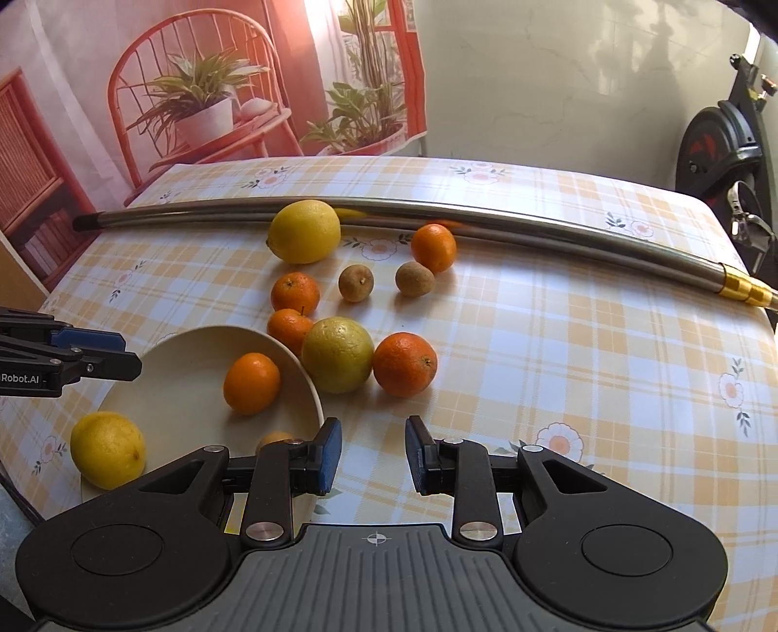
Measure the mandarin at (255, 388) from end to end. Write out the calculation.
True span: about 3.6 cm
Edges: (234, 362), (269, 406)
Span in pixels = sqrt((269 - 234)^2 + (406 - 362)^2) = 56 px
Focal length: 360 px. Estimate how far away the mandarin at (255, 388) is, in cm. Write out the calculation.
Depth = focal length * true span / span in pixels = 360 * 3.6 / 56 = 23.1 cm
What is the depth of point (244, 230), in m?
0.376
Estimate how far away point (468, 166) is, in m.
0.397
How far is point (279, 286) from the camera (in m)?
0.266
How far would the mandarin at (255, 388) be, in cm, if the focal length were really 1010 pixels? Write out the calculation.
Depth = focal length * true span / span in pixels = 1010 * 3.6 / 56 = 64.9 cm
